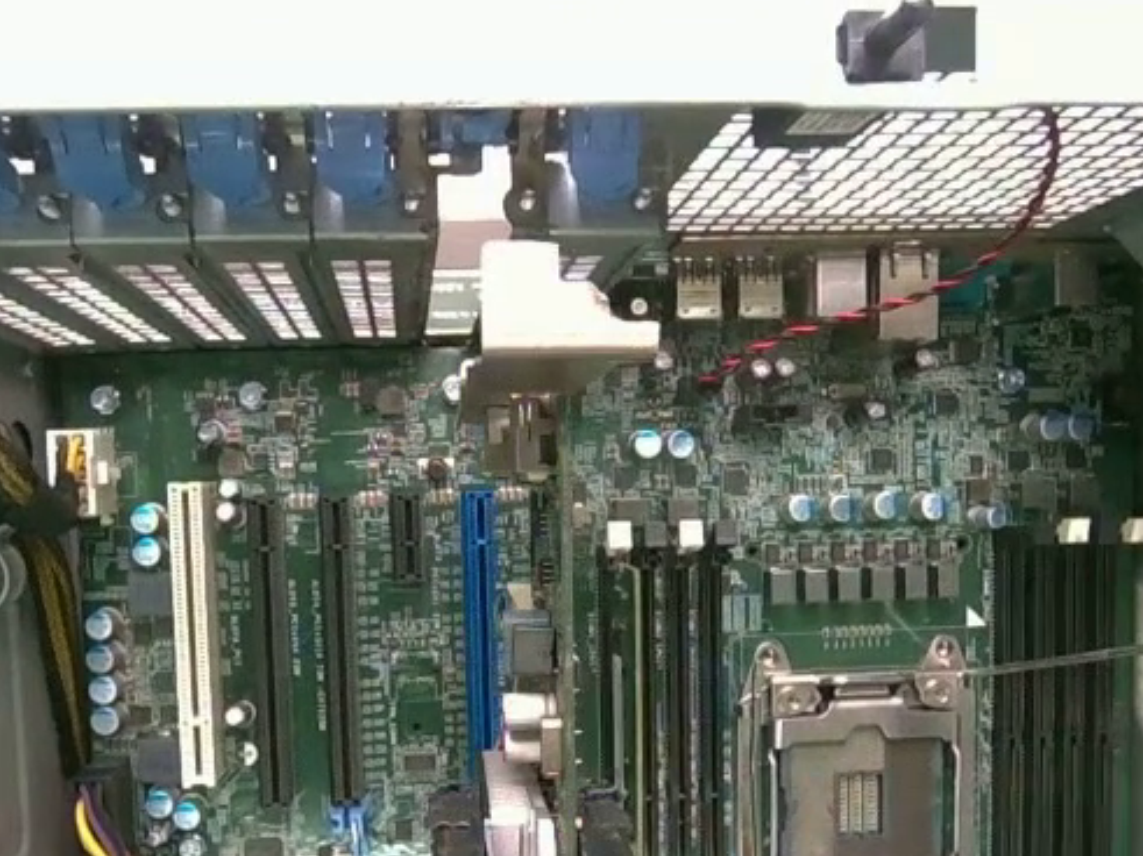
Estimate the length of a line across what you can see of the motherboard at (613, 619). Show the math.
True size ≈ 31.3 cm
Opposite edges: (87, 619), (1130, 619)
Size in pixels = 1130 - 87 = 1043 px
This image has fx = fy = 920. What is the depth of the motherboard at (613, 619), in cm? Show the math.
Depth = focal length * true size / size in pixels = 920 * 31.3 / 1043 = 27.6 cm
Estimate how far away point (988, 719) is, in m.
0.280
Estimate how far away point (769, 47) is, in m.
0.119
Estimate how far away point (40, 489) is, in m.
0.199
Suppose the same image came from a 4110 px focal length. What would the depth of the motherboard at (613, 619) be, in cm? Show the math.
Depth = focal length * true size / size in pixels = 4110 * 31.3 / 1043 = 123.3 cm
